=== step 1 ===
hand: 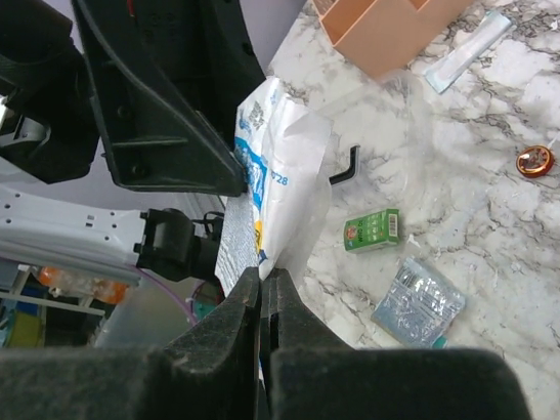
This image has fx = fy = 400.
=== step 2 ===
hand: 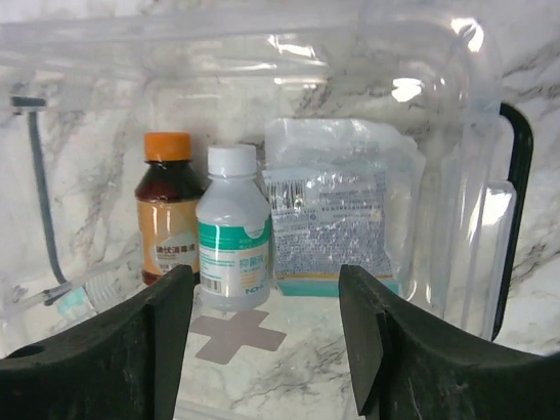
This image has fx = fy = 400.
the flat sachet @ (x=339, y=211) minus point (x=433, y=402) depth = 181 mm
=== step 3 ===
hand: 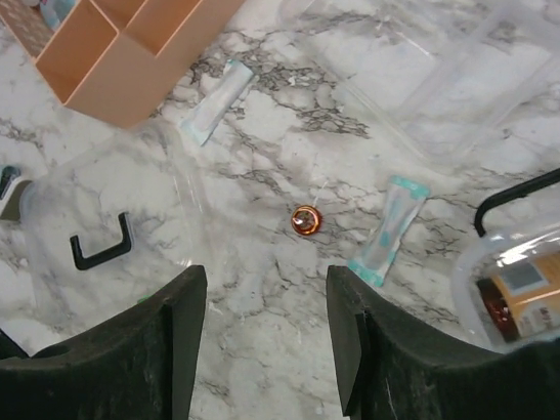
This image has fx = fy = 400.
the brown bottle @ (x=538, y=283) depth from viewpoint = 244 mm
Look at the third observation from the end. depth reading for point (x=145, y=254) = 521 mm
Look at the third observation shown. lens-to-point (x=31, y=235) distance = 483 mm
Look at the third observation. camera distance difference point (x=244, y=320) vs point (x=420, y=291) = 55 mm
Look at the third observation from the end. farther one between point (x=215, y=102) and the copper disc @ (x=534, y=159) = The copper disc @ (x=534, y=159)
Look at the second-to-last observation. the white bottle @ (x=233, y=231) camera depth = 234 mm
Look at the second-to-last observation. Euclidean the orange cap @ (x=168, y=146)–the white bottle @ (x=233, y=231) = 67 mm
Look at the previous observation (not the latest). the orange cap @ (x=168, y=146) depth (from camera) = 248 mm
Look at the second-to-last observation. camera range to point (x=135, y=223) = 312 mm
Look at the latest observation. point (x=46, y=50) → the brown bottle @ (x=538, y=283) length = 441 mm
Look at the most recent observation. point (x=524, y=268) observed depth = 258 mm
